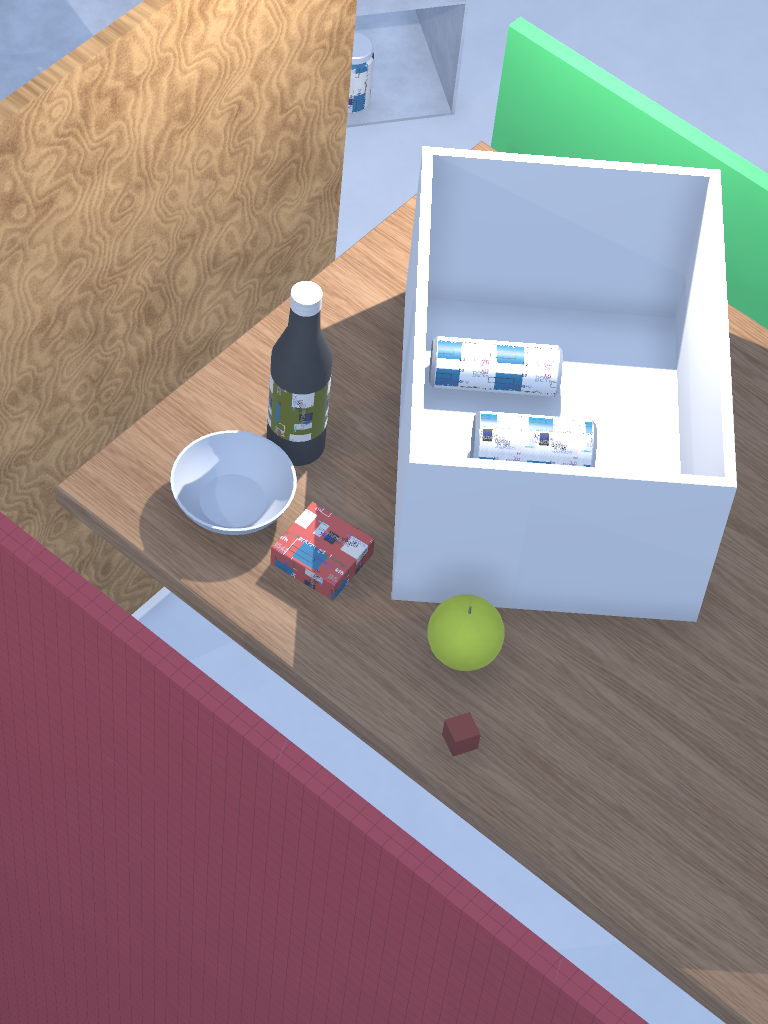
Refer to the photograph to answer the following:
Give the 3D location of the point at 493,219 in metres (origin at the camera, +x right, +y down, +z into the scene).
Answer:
(0.112, -0.300, 2.657)

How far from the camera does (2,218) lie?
2.61 m

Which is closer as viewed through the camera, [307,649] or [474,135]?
[307,649]

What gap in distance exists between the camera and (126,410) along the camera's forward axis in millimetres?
3065

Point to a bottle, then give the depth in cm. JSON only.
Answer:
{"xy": [300, 379], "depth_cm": 250.8}

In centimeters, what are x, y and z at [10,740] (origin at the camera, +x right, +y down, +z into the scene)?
(-30.7, 18.8, 213.2)

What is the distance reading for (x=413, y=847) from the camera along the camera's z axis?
1.77m

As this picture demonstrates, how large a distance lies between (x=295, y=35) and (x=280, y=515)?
622 millimetres

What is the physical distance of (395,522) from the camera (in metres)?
2.57

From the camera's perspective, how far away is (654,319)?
2.77 meters

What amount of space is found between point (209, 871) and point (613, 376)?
0.90m

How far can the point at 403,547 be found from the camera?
245.9 centimetres

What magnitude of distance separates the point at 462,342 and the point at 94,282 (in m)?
0.44

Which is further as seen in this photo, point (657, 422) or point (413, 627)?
point (657, 422)

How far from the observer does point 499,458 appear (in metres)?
2.58

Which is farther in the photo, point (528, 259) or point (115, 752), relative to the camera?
point (528, 259)

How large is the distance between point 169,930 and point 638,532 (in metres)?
0.60

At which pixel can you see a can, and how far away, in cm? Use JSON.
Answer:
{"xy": [534, 439], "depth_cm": 257.6}

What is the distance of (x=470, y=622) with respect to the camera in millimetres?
2440
